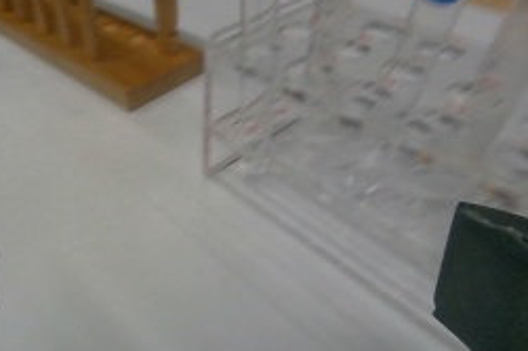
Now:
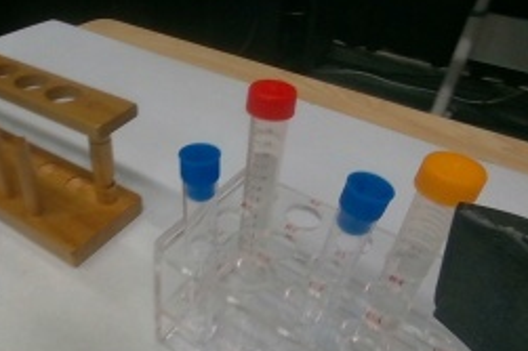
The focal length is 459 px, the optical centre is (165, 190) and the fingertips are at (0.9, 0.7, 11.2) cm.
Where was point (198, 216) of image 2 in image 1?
[259, 21]
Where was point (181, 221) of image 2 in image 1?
[239, 23]
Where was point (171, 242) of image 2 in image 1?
[225, 42]
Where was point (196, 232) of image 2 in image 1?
[255, 39]
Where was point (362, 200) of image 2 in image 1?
out of view
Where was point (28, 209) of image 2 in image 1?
[88, 55]
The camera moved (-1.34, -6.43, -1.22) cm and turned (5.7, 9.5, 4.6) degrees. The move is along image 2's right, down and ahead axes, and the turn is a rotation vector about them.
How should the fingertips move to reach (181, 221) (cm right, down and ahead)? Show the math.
Match in image 1: (239, 23)
Lens distortion: small
With the camera's turn undone = (239, 23) rotated by (-5.7, -9.5, -4.6) degrees = (150, 72)
Shift in y = 72 - 221 = -149 px
Pixels from centre = 72 - 190 = -118 px
Depth = (focal length * move down - pixels from centre * move ahead) / shift = (459 * (-6.43) - (-118) * (-1.22)) / (-149) = (-2951.37 - 143.96) / (-149) = -3095.33 / (-149) = 20.8 cm
Right of the camera = (x - centre x) * depth / focal length = (181 - 165) * 20.8 / 459 = 0.7 cm
Down from the camera = (y - centre y) * depth / focal length = (221 - 190) * 20.8 / 459 = 1.4 cm
From the fingertips = (right, down, depth) - fingertips = (0.7, 1.4, 20.8) - (0.9, 0.7, 11.2) = (-0.2, 0.7, 9.6) cm
Is that point where the fingertips would close? no
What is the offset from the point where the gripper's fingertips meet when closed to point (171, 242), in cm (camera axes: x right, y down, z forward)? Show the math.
Match in image 1: (225, 42)
Lens distortion: small
With the camera's turn undone = (225, 42) rotated by (-5.7, -9.5, -4.6) degrees = (138, 91)
Shift in y = 91 - 242 = -151 px
Pixels from centre = 91 - 190 = -99 px
Depth = (focal length * move down - pixels from centre * move ahead) / shift = (459 * (-6.43) - (-99) * (-1.22)) / (-151) = (-2951.37 - 120.78) / (-151) = -3072.15 / (-151) = 20.3 cm
Right of the camera = (x - centre x) * depth / focal length = (171 - 165) * 20.3 / 459 = 0.3 cm
Down from the camera = (y - centre y) * depth / focal length = (242 - 190) * 20.3 / 459 = 2.3 cm
From the fingertips = (right, down, depth) - fingertips = (0.3, 2.3, 20.3) - (0.9, 0.7, 11.2) = (-0.6, 1.6, 9.1) cm
Is that point where the fingertips would close? no
